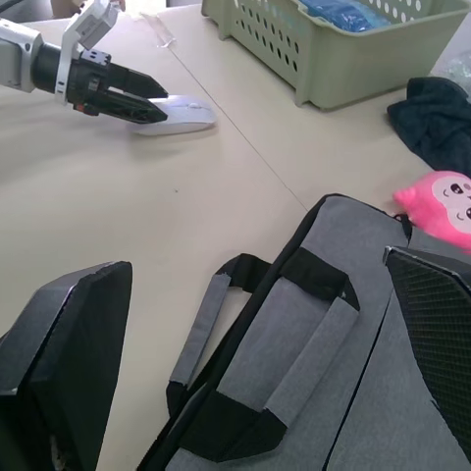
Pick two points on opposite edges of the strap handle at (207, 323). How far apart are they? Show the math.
True size ≈ 13.2 cm
Edges: (167, 388), (251, 255)
Apparent size = sqrt((251 - 167)^2 + (388 - 255)^2) = 157 px
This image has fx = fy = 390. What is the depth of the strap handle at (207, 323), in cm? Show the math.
Distance = focal length * true size / apparent size = 390 * 13.2 / 157 = 32.8 cm
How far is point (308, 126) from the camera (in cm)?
51.5
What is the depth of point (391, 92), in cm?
59.6
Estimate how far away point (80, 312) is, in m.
0.068
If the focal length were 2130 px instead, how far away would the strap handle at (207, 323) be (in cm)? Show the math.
Distance = focal length * true size / apparent size = 2130 * 13.2 / 157 = 179.1 cm
